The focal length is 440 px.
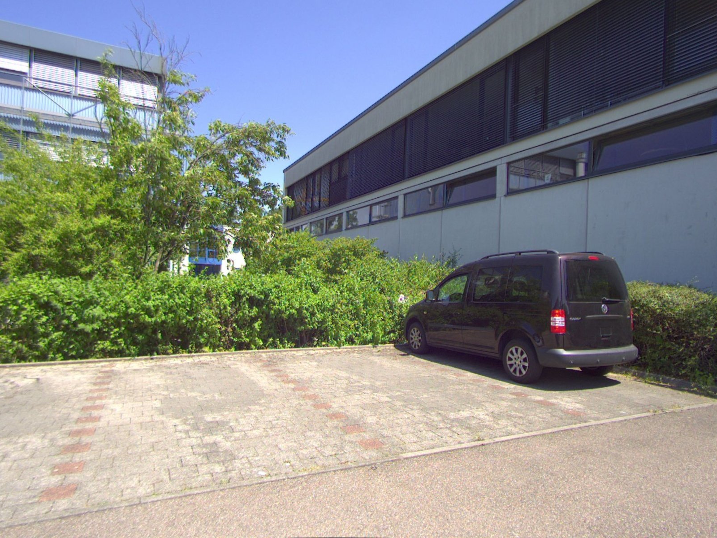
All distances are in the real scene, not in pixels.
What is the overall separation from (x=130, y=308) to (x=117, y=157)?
3.14 meters

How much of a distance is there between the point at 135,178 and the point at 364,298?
552cm

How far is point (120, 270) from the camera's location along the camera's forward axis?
7425 millimetres

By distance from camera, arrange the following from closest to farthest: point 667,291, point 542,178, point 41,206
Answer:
point 667,291
point 41,206
point 542,178

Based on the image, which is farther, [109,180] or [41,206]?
[109,180]

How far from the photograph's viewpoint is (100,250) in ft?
26.6

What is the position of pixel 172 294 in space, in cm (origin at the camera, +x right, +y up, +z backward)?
(-330, -44, -766)

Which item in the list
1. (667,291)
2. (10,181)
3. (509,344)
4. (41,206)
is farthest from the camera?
(10,181)

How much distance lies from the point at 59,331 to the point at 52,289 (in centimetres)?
68

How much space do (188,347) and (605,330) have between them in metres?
6.86

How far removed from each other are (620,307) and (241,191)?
27.8ft

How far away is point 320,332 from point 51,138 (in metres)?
6.08

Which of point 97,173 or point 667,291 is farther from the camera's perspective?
point 97,173

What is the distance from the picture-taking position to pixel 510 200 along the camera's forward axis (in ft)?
43.0

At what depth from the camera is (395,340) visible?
10049mm

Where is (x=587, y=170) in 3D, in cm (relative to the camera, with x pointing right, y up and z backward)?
(558, 230, -1105)

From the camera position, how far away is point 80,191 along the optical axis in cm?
801

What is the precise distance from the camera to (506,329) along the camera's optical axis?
6.81m

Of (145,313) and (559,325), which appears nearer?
(559,325)

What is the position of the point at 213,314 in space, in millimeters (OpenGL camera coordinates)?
(-2773, -843, -8306)

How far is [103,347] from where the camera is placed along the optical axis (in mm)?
7398

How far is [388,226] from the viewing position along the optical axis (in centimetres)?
1934

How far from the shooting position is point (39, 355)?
281 inches
